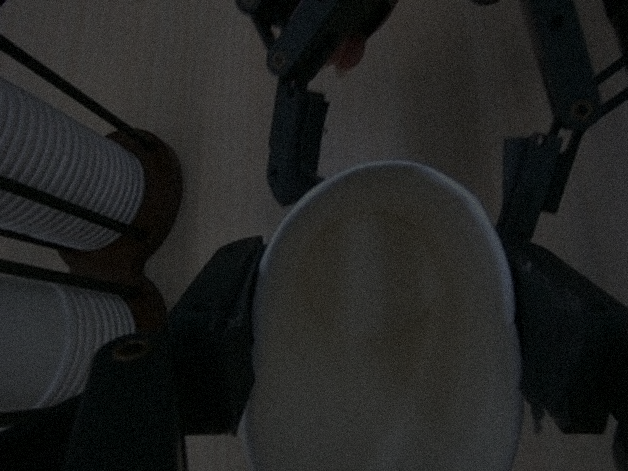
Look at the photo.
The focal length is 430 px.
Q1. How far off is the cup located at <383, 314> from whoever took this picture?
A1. Looking through the camera, the cup located at <383, 314> is about 14.6 cm away.

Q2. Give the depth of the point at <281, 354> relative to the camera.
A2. Along the camera's viewing axis, the point at <281, 354> is 10.5 cm out.

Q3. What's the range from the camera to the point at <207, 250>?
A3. From the viewpoint of this photo, the point at <207, 250> is 26.7 cm away.

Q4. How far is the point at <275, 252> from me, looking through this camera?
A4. The camera sees the point at <275, 252> at a depth of 9.1 cm.

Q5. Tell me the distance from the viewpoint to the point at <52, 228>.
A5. The z-distance from the camera to the point at <52, 228> is 25.3 cm.

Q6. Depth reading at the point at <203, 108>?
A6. The z-distance from the camera to the point at <203, 108> is 30.2 cm.

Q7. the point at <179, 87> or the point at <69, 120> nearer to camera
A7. In the comparison between the point at <179, 87> and the point at <69, 120>, the closer to the camera is the point at <69, 120>.

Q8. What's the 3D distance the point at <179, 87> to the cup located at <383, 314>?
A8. The straight-line distance between the point at <179, 87> and the cup located at <383, 314> is 24.9 cm.

